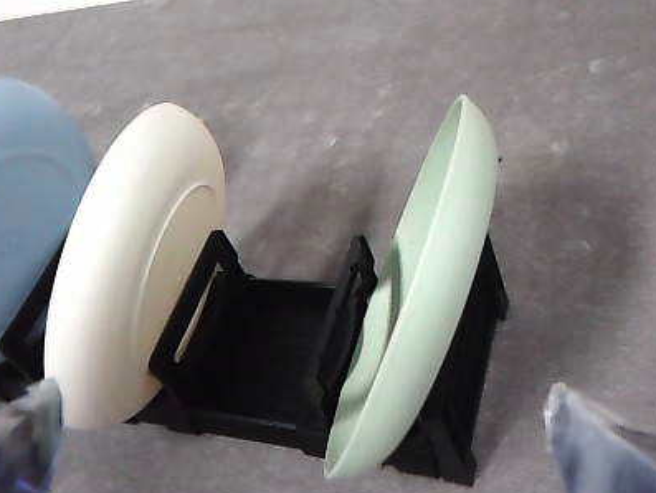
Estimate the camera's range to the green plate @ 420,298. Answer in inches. 11
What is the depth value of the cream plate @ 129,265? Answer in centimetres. 35
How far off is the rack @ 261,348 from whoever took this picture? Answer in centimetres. 50
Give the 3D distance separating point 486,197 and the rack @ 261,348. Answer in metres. 0.25
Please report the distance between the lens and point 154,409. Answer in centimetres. 46
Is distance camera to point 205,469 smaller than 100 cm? Yes.
